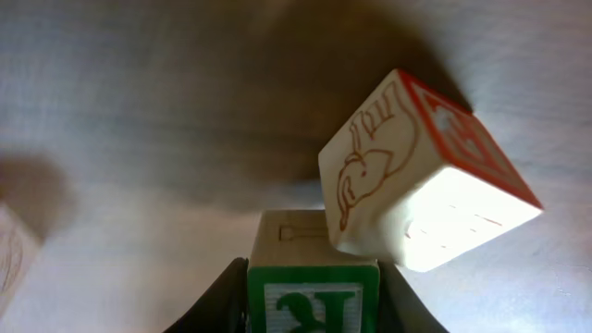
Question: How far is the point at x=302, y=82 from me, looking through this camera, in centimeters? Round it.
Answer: 7 centimeters.

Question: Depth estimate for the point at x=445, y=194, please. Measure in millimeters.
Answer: 59 millimeters.

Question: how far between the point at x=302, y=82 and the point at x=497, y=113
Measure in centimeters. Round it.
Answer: 5 centimeters.

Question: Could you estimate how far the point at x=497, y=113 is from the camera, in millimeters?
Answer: 82 millimeters.

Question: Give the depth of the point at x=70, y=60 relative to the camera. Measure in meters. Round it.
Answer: 0.06 meters.

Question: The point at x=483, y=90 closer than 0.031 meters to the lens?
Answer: No.

